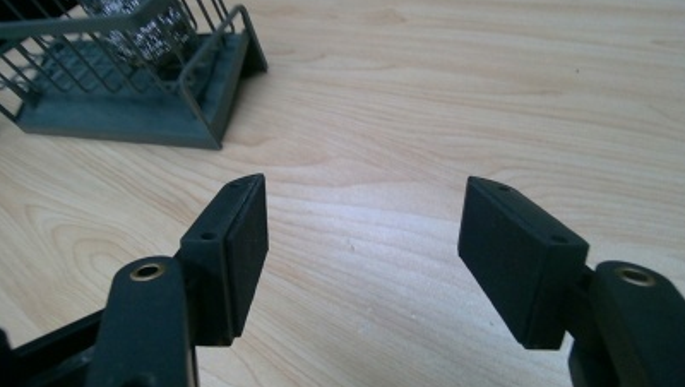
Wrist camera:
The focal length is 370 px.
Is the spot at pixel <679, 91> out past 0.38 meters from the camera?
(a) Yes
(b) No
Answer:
(b) No
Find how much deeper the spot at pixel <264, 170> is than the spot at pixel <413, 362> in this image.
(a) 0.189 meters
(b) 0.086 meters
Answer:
(b) 0.086 meters
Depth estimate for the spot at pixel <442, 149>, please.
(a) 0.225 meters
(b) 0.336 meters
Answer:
(a) 0.225 meters
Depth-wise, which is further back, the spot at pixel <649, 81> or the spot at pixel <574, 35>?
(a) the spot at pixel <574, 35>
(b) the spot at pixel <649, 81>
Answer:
(a) the spot at pixel <574, 35>
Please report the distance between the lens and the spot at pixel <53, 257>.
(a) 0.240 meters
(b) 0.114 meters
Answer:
(a) 0.240 meters
